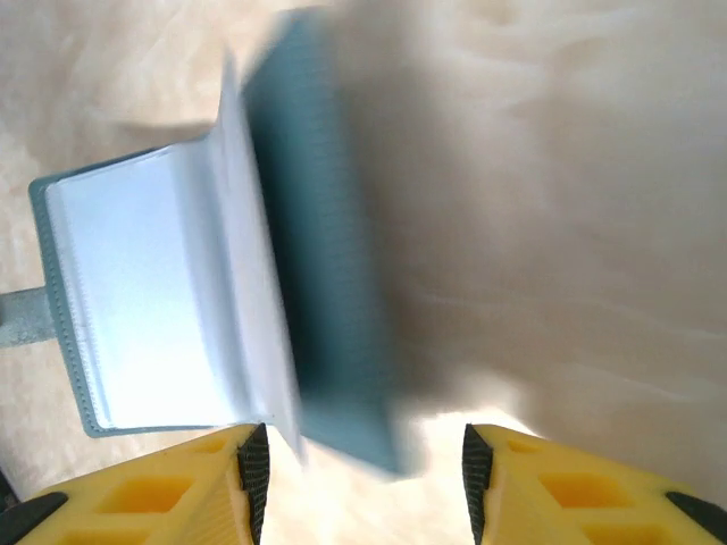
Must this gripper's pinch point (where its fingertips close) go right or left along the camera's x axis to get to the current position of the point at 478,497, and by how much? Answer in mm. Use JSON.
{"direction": "right", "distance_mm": 21}

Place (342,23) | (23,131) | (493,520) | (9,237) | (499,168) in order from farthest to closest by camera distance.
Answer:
(9,237) > (23,131) > (342,23) > (499,168) > (493,520)

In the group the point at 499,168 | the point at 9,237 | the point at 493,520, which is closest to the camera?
the point at 493,520

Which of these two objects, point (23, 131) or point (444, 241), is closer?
point (444, 241)

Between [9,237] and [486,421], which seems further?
[9,237]

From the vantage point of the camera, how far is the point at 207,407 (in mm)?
155

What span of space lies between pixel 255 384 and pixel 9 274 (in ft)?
0.963

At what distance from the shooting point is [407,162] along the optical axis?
0.362 feet

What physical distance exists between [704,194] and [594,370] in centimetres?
3.8

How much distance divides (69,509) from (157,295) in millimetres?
106

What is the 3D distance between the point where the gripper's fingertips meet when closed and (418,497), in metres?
0.041

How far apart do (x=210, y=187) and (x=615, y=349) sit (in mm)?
124

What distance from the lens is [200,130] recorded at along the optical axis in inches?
6.34

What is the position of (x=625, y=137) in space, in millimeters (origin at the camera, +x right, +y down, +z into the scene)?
(48, -26, 82)

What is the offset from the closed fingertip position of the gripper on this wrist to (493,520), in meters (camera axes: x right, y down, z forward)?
(0.021, 0.006, -0.019)

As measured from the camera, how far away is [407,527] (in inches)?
4.95

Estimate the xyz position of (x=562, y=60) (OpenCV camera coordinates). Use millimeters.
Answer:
(39, -42, 86)

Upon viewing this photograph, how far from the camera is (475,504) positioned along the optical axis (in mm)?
86

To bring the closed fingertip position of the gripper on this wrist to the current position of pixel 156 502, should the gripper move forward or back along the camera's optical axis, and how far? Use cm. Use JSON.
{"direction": "back", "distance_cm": 2.2}

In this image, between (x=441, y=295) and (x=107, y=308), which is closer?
(x=441, y=295)

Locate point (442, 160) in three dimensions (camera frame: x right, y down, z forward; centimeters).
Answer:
(1.8, -2.7, 10.5)

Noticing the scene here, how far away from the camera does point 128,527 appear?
0.057 meters

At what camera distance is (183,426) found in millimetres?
161

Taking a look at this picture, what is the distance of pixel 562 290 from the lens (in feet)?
0.302

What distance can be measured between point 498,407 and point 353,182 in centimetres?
6.8

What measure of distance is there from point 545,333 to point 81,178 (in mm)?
164

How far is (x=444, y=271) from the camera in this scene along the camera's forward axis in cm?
10.8
